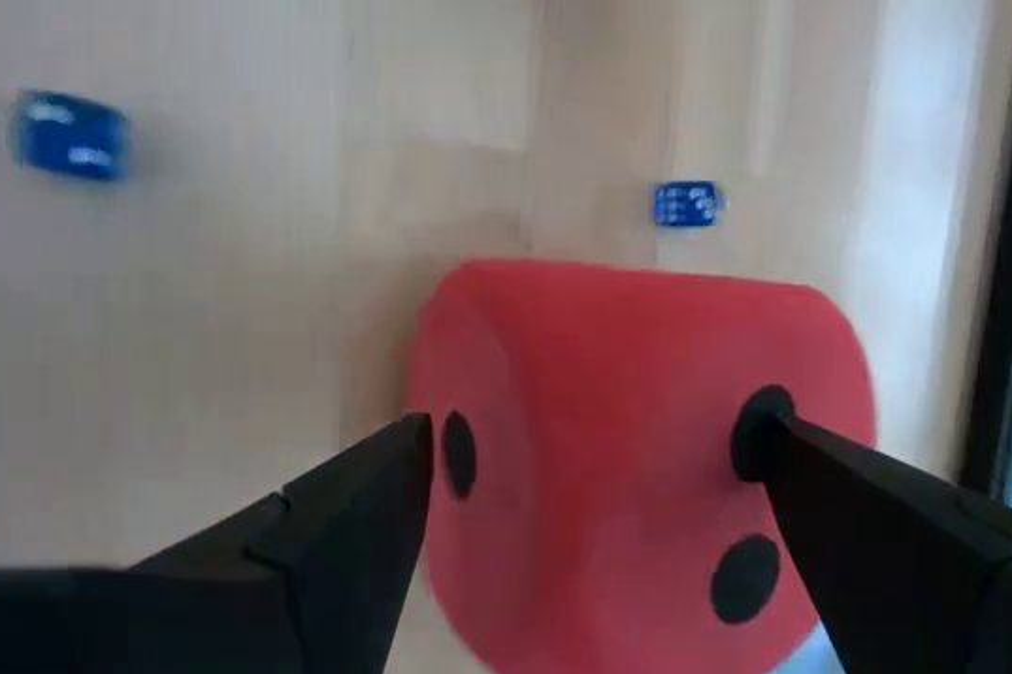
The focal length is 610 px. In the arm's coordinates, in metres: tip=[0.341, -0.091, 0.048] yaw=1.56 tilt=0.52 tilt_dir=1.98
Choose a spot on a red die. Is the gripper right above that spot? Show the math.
Red die: at (647, 452)
Where the gripper would land: (606, 439)
Offset right in the image ~ -0.003 m
Offset up in the image ~ 0.003 m
Image right, in the arm's axes = (cos(yaw), sin(yaw)) = (cos(1.56), sin(1.56)) = (0.011, 1.000)
Image up, in the arm's axes = (-sin(yaw), cos(yaw)) = (-1.000, 0.011)
Move = offset right * image right + offset up * image up = -0.003 * (0.011, 1.000) + 0.003 * (-1.000, 0.011) = (-0.003, -0.003) m
Target = tip + move = (0.341, -0.091) + (-0.003, -0.003) = (0.338, -0.094) m
Length of the move = sqrt((-0.003)**2 + (-0.003)**2) = 0.004 m
Lined up (within 0.02 m)? 0.004 < 0.02, so yes
